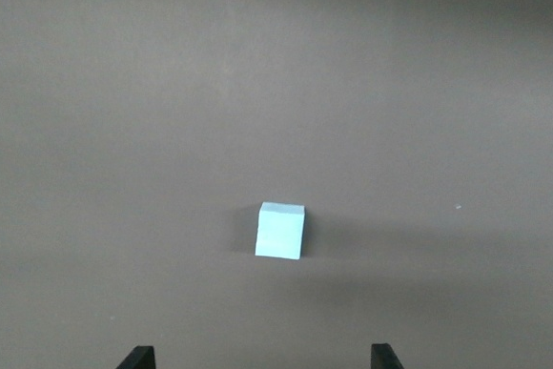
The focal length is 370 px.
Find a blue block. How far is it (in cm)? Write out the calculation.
Position in the image: (281, 220)
Edge pixels: (277, 256), (282, 204)
Apparent span = sqrt((282 - 277)**2 + (256 - 204)**2) = 52 px
Real span ~ 7.1 cm
Depth = focal length * real span / apparent span = 370 * 7.1 / 52 = 50.5 cm
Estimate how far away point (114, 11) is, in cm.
46.9
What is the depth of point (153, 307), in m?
0.573
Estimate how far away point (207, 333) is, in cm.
58.3
